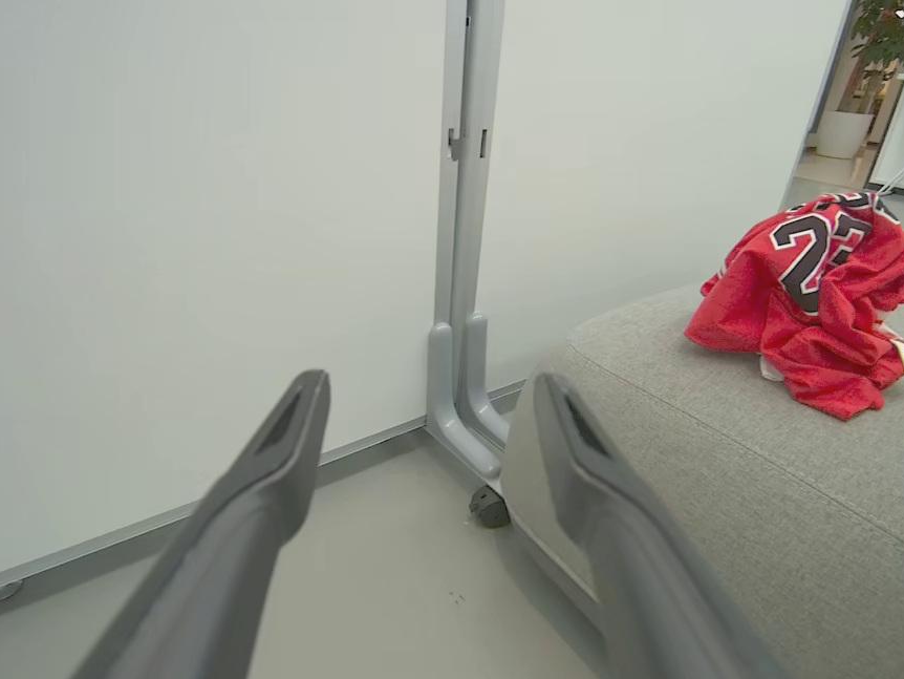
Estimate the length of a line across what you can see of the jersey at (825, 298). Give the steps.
Actual size ≈ 15.6 cm
Endpoints: (779, 381), (880, 201)
Apparent size = √((880 − 779)² + (381 − 201)²) = 206 px
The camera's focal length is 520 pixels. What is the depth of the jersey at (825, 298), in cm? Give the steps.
Distance from the camera = focal length × actual size / apparent size = 520 × 15.6 / 206 = 39.4 cm
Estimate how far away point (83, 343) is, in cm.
49.2
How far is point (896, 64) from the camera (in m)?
3.559
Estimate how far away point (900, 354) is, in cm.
37.2
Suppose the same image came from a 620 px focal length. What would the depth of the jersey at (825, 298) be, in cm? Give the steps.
Distance from the camera = focal length × actual size / apparent size = 620 × 15.6 / 206 = 47.0 cm
